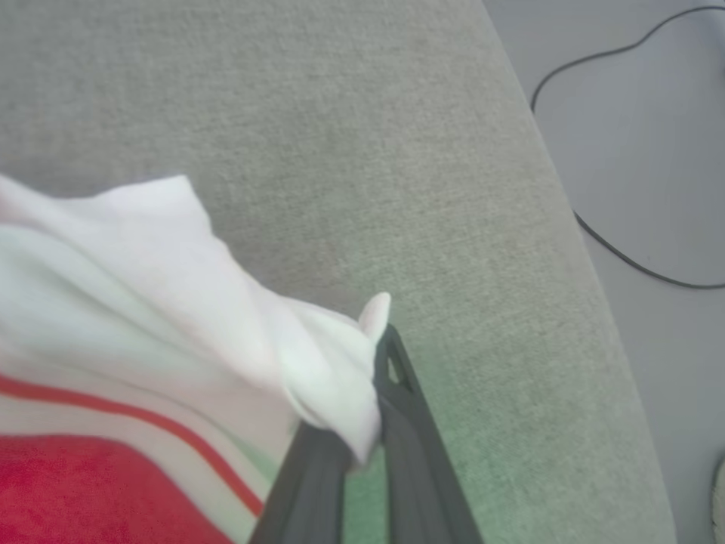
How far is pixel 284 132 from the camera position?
0.138 m

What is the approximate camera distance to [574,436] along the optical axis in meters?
0.135

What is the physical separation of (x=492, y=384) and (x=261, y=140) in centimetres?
12.0

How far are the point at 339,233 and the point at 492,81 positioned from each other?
10.9cm

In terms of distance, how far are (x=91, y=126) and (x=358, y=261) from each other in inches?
4.05

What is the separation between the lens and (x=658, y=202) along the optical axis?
649mm

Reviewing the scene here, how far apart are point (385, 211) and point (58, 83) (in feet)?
0.412

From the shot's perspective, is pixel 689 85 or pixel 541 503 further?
pixel 689 85

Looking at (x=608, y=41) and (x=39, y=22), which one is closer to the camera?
(x=39, y=22)

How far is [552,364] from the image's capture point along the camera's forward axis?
0.458 ft

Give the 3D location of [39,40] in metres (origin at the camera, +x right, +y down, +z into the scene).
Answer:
(-0.120, -0.086, 0.130)

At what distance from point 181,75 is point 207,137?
0.029m

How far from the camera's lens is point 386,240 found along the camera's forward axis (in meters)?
0.135

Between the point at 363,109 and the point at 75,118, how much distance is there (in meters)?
0.103

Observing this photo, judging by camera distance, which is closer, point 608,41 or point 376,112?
point 376,112

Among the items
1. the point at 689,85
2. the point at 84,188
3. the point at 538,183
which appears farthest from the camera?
the point at 689,85

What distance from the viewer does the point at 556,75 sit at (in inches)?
27.05

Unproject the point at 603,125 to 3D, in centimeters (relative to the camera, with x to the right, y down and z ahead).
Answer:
(43.9, -26.7, 67.4)

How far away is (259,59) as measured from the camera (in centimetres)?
14.5

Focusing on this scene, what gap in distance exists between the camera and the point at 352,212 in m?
0.135

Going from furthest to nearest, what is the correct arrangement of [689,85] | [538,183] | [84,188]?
[689,85], [538,183], [84,188]

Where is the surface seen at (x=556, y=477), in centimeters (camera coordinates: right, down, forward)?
(6.8, 7.2, 12.9)

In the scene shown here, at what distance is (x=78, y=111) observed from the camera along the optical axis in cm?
12.4
